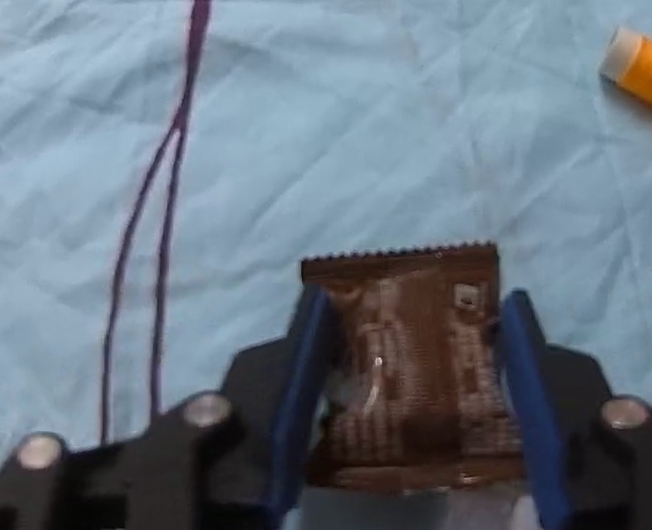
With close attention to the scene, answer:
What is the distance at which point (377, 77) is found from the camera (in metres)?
0.15

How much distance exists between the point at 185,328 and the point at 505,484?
0.262 ft

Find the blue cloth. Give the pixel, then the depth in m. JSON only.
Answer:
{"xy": [37, 162], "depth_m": 0.150}

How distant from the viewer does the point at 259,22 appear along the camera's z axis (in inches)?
6.33

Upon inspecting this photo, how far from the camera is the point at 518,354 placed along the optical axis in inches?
3.88

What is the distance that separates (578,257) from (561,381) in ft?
0.19

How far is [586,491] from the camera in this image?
0.07 m

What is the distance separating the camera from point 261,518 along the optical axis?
2.86 inches

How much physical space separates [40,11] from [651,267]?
8.19 inches

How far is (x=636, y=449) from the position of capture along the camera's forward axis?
0.226ft

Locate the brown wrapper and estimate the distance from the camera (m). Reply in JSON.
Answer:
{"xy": [406, 375], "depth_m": 0.115}

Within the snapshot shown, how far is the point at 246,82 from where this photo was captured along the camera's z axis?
6.10 inches

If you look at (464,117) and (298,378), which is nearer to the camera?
(298,378)

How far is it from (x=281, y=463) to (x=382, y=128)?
9.8 centimetres

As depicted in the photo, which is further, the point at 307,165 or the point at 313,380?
the point at 307,165

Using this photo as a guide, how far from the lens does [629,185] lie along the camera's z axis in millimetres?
140

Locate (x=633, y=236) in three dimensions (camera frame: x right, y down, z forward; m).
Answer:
(0.080, -0.005, 0.135)

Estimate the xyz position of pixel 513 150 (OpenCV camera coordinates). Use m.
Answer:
(0.050, -0.030, 0.145)

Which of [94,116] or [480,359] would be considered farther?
[94,116]
